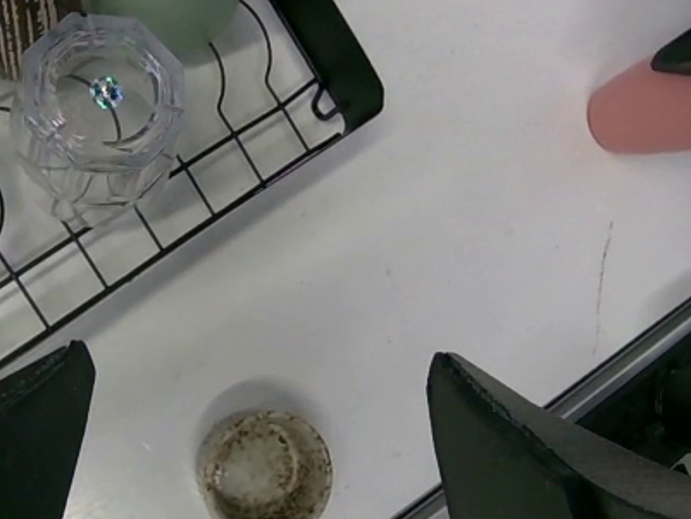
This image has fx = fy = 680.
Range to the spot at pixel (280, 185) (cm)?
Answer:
That's 42cm.
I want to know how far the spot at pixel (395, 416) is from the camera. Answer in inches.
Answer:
Roughly 17in from the viewpoint.
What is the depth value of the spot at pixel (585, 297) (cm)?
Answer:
Estimated at 51cm.
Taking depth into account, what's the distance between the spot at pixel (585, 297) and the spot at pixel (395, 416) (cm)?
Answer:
18cm
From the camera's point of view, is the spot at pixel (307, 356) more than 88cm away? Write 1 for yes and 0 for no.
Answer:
0
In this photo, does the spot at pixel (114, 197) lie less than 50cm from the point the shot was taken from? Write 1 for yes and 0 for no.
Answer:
1
